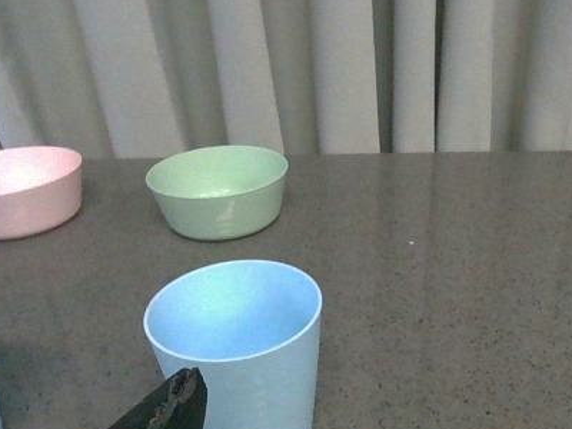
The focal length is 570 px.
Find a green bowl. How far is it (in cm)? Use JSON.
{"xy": [192, 183], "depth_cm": 52.7}
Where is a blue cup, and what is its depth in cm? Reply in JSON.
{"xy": [239, 322], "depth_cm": 29.0}
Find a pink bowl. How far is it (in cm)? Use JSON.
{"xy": [2, 200], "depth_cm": 44.7}
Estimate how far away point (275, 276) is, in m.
0.281
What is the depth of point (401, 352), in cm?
34.8
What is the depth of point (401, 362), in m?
0.340
